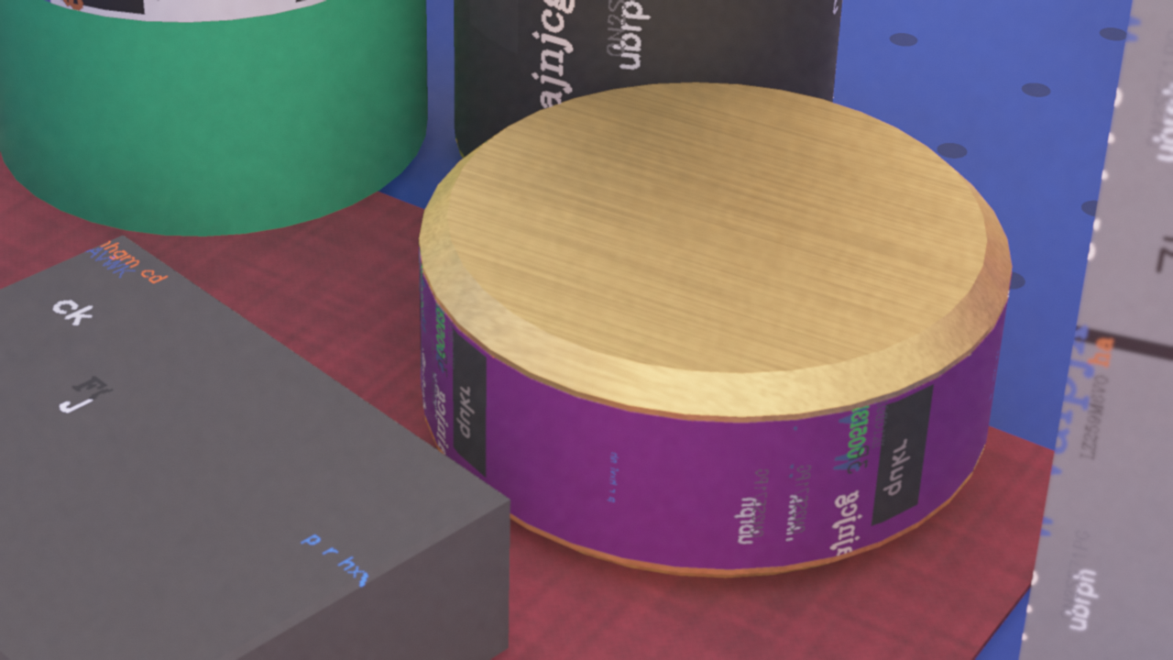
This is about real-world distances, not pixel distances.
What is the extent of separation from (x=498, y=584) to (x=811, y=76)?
0.125 m

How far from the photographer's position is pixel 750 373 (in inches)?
12.51

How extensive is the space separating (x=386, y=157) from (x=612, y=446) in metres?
0.111

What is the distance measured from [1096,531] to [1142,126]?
42 mm

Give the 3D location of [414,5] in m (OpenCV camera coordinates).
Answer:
(-0.029, -0.055, 0.411)

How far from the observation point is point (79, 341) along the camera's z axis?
334 mm

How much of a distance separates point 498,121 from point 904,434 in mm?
108

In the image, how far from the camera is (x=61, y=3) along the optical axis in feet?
1.262

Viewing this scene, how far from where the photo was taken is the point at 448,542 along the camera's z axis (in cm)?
30.4

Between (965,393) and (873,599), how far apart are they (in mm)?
31

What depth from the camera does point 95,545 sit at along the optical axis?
299 mm

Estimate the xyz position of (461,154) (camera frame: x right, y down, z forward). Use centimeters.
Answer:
(-2.2, -3.0, 42.2)

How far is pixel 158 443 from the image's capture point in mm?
316

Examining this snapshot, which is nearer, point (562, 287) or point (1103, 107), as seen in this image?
point (562, 287)

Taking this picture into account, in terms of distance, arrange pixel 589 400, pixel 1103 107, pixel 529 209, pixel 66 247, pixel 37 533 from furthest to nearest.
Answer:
pixel 1103 107, pixel 66 247, pixel 529 209, pixel 589 400, pixel 37 533

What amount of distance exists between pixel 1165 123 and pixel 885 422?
0.434 feet

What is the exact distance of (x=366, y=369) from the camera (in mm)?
376

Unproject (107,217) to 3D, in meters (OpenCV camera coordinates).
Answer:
(-0.080, -0.019, 0.406)

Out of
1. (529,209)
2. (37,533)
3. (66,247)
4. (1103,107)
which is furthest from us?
(1103,107)

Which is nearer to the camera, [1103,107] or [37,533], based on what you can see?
[37,533]

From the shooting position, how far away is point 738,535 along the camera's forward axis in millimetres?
328

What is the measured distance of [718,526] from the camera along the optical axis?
327 millimetres

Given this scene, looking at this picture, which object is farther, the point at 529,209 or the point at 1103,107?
the point at 1103,107
